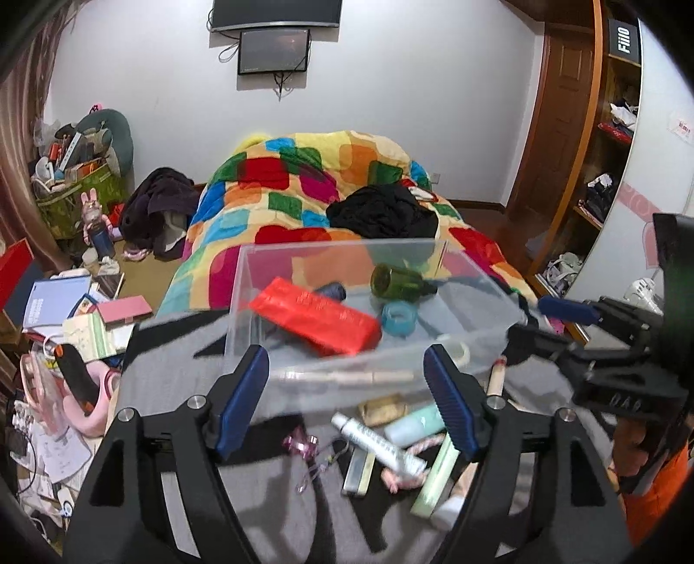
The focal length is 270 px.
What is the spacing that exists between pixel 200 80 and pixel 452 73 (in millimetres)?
1654

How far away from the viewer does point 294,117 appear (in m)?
1.405

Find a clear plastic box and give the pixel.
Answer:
[243,294]

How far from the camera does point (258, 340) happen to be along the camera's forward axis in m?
0.260

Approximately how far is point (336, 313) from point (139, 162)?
6.038 ft

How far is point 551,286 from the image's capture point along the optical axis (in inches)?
48.96

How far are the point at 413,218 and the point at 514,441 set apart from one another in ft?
2.444

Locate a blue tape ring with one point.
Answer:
[399,319]

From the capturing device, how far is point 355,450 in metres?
0.158

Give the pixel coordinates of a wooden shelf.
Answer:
(607, 151)

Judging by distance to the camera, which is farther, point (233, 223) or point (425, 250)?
point (233, 223)

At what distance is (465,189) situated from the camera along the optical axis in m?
2.089

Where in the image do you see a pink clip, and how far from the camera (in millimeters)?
(299, 447), 172 millimeters

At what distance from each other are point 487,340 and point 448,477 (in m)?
0.120

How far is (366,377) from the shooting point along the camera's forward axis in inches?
7.32

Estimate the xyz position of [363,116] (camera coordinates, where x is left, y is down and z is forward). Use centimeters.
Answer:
(-10.5, -106.2, 150.4)

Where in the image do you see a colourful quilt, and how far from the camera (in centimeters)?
(304,182), 76.5 centimeters

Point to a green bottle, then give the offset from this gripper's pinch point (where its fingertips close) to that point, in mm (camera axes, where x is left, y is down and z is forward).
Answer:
(399, 282), offset (-59, -32, 168)

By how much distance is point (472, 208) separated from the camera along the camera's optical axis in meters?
2.216

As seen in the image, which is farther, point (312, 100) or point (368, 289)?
point (312, 100)

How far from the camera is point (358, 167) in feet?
2.782

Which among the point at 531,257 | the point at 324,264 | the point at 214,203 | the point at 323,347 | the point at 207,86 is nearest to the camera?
the point at 323,347

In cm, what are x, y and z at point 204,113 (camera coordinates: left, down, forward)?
(86.5, -100.7, 120.3)
